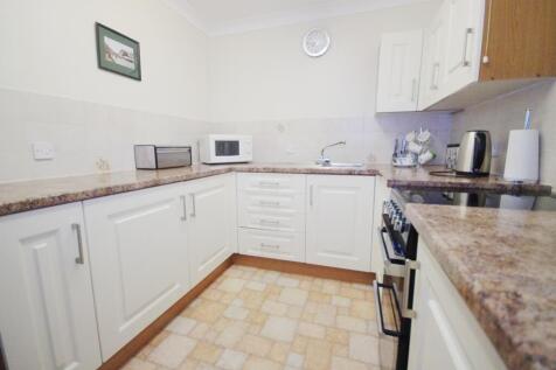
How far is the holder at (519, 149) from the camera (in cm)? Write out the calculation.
Opposite edges: (527, 108), (523, 181)
True size ≈ 33.9 cm
Size in the image = √((527 − 523)² + (181 − 108)²) = 73 px
Focal length ≈ 230 px
Depth = focal length × true size ÷ size in the image = 230 × 33.9 ÷ 73 = 106.8 cm
